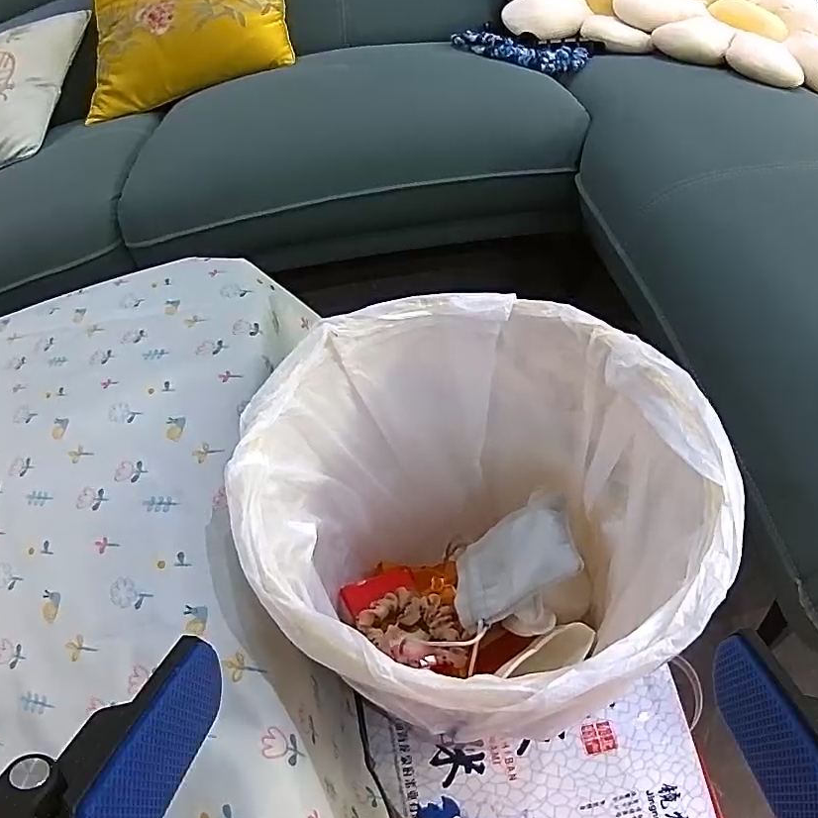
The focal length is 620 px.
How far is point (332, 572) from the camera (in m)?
0.42
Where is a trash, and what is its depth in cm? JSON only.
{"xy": [475, 598], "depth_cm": 40.5}
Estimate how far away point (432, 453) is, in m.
0.45
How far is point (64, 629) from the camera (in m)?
0.27
